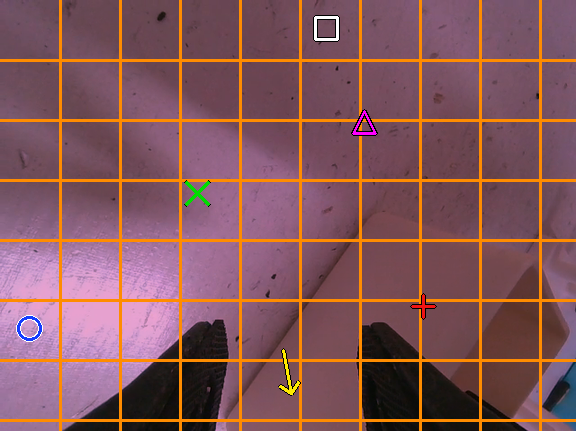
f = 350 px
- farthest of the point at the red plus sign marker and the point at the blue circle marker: the point at the red plus sign marker
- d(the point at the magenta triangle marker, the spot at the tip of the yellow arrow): 119mm
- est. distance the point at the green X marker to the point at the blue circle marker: 66mm
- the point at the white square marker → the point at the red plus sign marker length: 105mm
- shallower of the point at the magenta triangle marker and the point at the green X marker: the point at the green X marker
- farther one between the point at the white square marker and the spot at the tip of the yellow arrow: the spot at the tip of the yellow arrow
